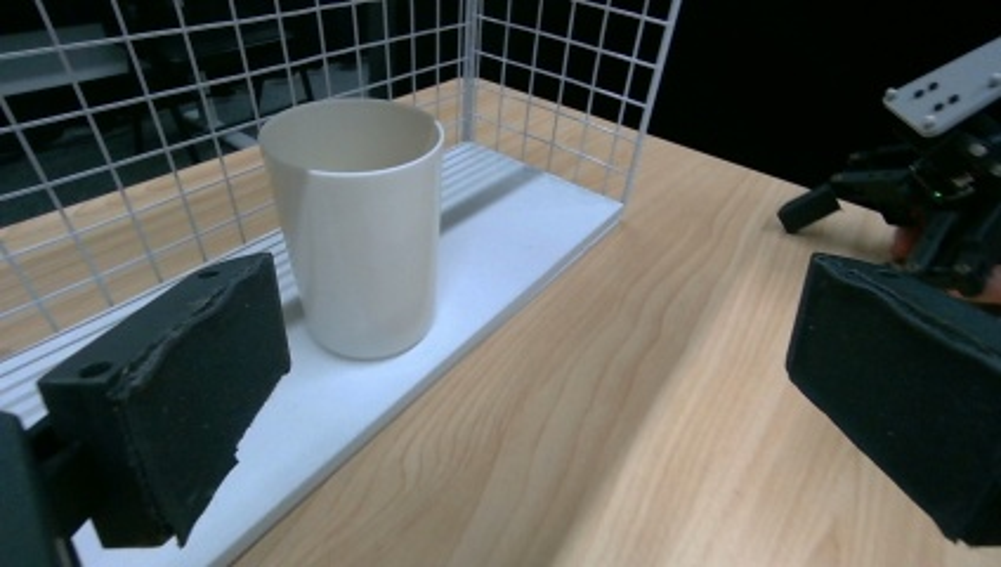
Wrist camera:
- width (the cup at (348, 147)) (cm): 6.2
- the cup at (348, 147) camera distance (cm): 24.1
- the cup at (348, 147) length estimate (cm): 11.8
